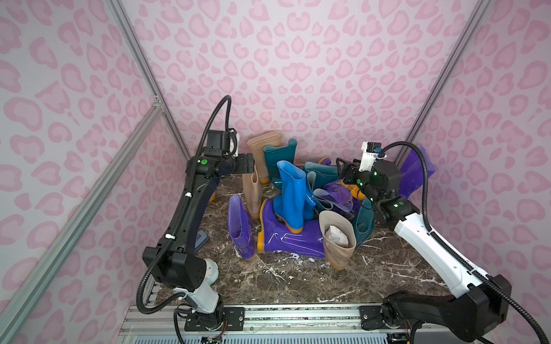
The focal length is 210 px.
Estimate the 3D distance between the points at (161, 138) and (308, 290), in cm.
91.8
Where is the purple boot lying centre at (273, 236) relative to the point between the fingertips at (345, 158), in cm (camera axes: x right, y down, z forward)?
-25.3, 30.3, 12.9
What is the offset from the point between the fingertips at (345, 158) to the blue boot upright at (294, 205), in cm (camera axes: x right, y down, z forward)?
-17.3, 17.1, 6.2
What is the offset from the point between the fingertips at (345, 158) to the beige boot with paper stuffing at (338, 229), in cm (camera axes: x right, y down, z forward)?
-2.3, 24.7, -0.1
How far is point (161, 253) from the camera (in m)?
0.415
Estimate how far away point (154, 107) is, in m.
0.913
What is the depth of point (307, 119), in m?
1.057
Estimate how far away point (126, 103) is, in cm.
77.9
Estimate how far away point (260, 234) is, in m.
0.891
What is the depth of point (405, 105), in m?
0.993
